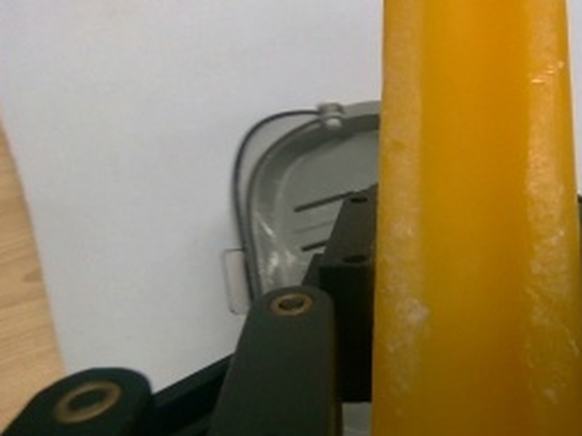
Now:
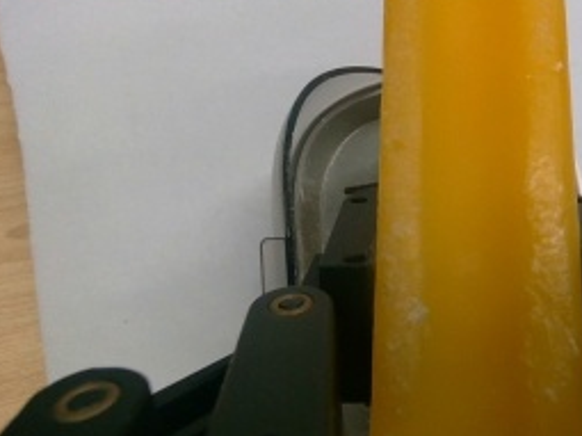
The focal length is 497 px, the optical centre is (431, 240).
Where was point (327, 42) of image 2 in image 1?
[273, 88]
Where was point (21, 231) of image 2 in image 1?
[35, 274]
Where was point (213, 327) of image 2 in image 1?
[201, 336]
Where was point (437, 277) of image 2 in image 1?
moved
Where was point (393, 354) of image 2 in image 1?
moved
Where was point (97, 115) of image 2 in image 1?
[86, 172]
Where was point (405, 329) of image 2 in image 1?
moved
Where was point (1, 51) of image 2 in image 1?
[2, 129]
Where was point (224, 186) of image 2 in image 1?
[198, 219]
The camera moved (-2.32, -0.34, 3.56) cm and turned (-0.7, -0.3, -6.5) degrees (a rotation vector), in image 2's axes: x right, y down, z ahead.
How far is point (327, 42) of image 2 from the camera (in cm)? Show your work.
Same point in image 1: (273, 88)
Lens distortion: small
Corrected for the turn = (273, 88) rotated by (0.7, 0.3, 6.5) degrees = (294, 65)
Parallax in x = 294 - 327 = -33 px
Pixels from centre = 294 - 431 = -137 px
Depth = (focal length × move right - pixels from centre × move ahead) / parallax = (497 × (-2.32) - (-137) × 3.56) / (-33) = (-1153.04 - (-487.72)) / (-33) = -665.32 / (-33) = 20.2 cm
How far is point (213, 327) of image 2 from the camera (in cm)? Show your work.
Same point in image 1: (201, 336)
Lens distortion: small
Corrected for the turn = (201, 336) rotated by (0.7, 0.3, 6.5) degrees = (196, 303)
Parallax in y = 303 - 327 = -24 px
Pixels from centre = 303 - 240 = 63 px
Depth = (focal length × move down - pixels from centre × move ahead) / parallax = (497 × (-0.34) - 63 × 3.56) / (-24) = (-168.98 - 224.28) / (-24) = -393.26 / (-24) = 16.4 cm
